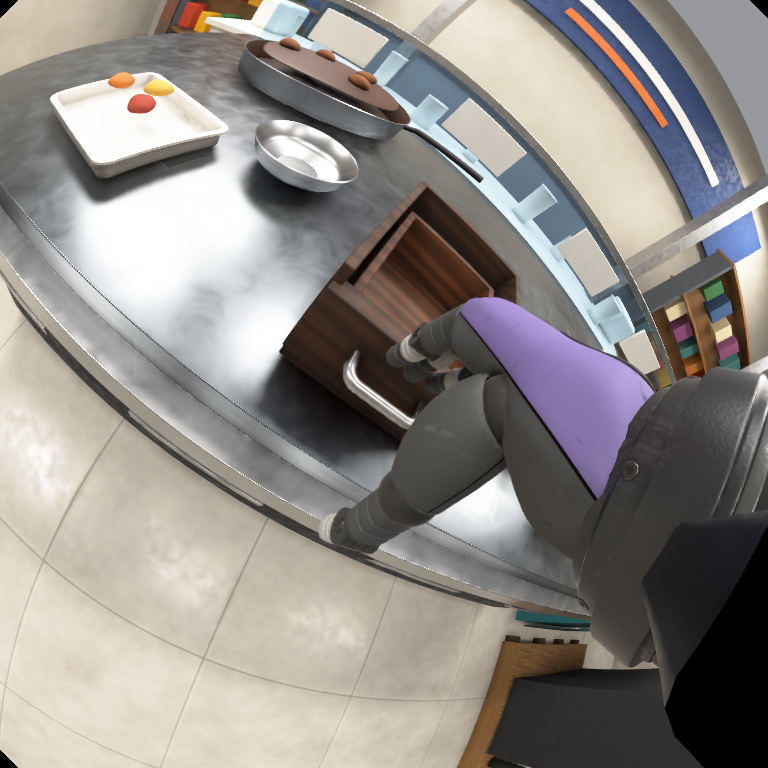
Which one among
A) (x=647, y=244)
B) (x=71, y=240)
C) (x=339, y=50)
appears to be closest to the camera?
(x=71, y=240)

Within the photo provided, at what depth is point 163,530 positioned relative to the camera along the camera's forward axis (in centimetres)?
76.0

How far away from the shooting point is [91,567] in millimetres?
558

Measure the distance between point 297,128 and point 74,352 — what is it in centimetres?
47.8

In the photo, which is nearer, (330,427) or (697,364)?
(330,427)

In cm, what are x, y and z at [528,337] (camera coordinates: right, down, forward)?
(4.0, -1.3, 8.1)

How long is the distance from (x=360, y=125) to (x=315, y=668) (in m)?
1.680

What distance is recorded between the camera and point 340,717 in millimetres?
754

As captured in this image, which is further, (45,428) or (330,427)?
(45,428)

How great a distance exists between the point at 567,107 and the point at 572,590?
3135 millimetres

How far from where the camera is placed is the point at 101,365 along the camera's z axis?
22.7 centimetres

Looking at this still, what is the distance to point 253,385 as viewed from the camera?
0.274 m

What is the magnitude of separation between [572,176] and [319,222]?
2897mm

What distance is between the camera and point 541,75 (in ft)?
4.855

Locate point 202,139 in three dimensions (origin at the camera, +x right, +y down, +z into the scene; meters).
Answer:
(-0.255, -0.344, 0.304)

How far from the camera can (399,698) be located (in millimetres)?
912

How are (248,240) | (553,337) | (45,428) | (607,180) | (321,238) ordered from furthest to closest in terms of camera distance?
1. (607,180)
2. (45,428)
3. (321,238)
4. (248,240)
5. (553,337)

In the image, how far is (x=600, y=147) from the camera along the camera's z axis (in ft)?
5.727

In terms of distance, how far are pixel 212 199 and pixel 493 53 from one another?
9.541 ft

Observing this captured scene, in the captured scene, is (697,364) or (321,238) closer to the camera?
(321,238)

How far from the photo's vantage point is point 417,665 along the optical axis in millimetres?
1033

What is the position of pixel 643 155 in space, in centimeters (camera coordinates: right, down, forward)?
(224.4, -197.6, 159.2)

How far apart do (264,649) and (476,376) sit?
1211mm
